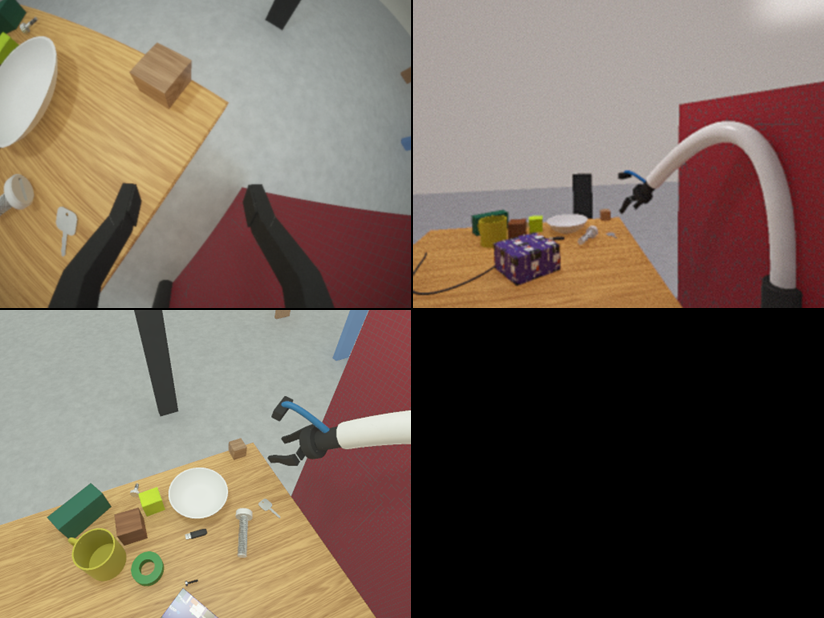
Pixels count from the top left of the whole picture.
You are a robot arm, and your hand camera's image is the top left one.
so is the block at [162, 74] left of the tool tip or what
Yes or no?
yes

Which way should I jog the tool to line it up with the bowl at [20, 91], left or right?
left

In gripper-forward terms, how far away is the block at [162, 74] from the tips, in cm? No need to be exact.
~7 centimetres

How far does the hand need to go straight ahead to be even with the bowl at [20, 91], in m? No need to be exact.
~0.11 metres

